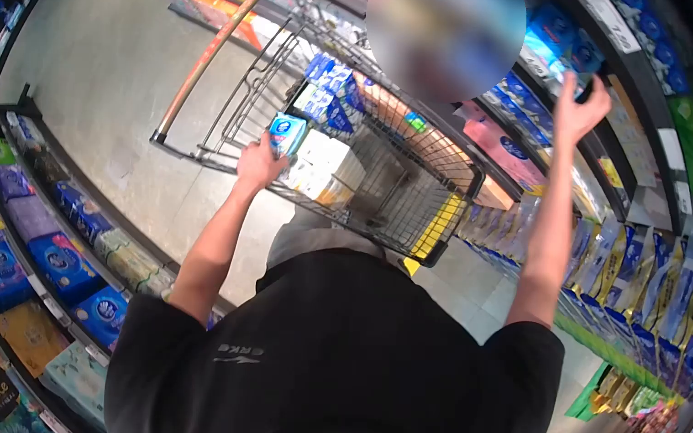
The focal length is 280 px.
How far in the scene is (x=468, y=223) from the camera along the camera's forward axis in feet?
4.45

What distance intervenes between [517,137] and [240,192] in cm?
67.1

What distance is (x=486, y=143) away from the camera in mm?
860

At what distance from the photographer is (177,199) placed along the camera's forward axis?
4.359 feet

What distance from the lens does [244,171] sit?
0.49 meters

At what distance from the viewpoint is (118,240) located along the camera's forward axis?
111.5 centimetres

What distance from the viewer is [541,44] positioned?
0.33m

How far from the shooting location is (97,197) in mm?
1233

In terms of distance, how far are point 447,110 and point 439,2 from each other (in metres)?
0.58

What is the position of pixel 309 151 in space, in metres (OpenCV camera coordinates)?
(-0.088, -0.157, 0.658)

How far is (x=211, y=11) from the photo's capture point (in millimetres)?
887

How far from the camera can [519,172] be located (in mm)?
840

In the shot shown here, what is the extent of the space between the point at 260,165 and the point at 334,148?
8.44 inches

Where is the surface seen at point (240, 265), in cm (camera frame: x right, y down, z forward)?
(-54.3, 25.5, 136.2)

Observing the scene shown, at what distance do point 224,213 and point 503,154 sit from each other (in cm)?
85.5

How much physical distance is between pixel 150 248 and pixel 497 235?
172.0cm

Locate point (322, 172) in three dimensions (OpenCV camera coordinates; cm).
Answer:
(-5.5, -10.4, 65.9)
